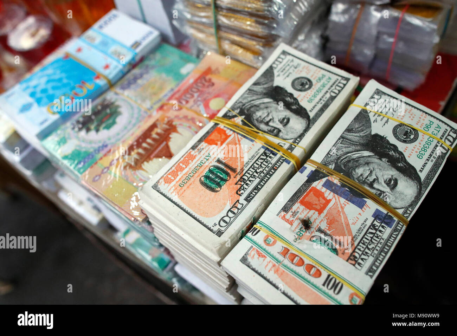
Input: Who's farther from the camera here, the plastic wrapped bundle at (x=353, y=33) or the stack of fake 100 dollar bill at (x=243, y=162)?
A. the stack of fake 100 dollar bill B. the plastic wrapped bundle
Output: B
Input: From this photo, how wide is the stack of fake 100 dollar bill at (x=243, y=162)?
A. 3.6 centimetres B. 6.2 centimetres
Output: B
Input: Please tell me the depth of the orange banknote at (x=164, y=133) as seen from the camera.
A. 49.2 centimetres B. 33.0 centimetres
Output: B
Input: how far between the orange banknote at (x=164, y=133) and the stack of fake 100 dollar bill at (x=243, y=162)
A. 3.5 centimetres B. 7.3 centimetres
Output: B
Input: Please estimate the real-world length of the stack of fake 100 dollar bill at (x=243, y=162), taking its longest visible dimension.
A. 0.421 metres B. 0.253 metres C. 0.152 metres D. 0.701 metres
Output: C
